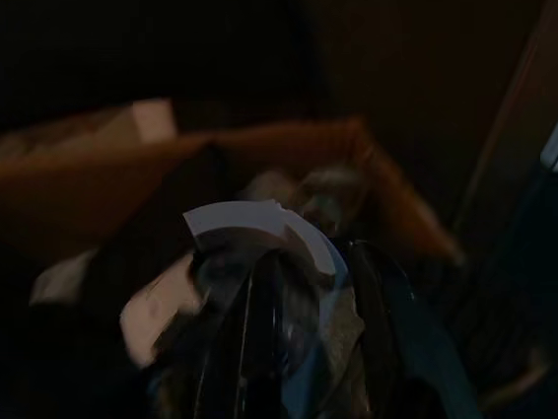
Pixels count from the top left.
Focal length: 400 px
Pick the farther one: point 375,267 or point 526,14.
Point 526,14 is the farther one.
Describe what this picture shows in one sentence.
A dark, blurry view of an open brownish-orange box holding jumbled items, with a pale curved strip near the middle and dark gripper fingers in front.
Judge whether the white curved strip @ 259,226 lies more than 17cm away from the camera.
no
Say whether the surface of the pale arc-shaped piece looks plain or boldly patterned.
Mostly plain
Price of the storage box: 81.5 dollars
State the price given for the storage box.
81.5 dollars
depth from camera for point 475,163
Give it in cm. Roughly is fine.
About 52cm.
